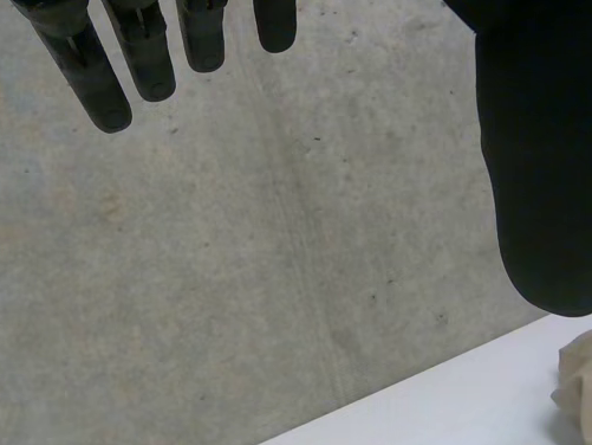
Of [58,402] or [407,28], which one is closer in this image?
[58,402]

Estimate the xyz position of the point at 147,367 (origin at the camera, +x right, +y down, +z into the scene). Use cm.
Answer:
(-21.4, 20.8, 65.7)

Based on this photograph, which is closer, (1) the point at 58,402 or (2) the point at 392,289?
(1) the point at 58,402

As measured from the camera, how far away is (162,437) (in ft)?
2.173

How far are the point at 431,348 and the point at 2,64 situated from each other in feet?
2.540

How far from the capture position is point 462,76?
816 mm

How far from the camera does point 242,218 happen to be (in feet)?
2.296

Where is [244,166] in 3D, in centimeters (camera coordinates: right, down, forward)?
(-7.8, -8.4, 70.0)

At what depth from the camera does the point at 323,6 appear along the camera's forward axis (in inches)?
28.99

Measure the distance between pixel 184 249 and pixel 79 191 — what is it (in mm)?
163

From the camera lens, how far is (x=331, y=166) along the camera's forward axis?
0.743m

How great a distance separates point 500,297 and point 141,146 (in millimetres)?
666

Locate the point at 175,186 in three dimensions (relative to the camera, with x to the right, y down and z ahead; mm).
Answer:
(-174, -52, 670)

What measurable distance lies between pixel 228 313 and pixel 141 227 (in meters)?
0.178

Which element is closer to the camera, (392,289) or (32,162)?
(32,162)

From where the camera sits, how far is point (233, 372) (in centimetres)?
69.4

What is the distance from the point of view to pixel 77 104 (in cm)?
63.0

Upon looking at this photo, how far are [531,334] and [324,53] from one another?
60.4cm

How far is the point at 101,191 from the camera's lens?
640 mm

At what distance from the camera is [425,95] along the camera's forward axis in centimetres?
79.4

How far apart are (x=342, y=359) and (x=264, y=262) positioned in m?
0.206
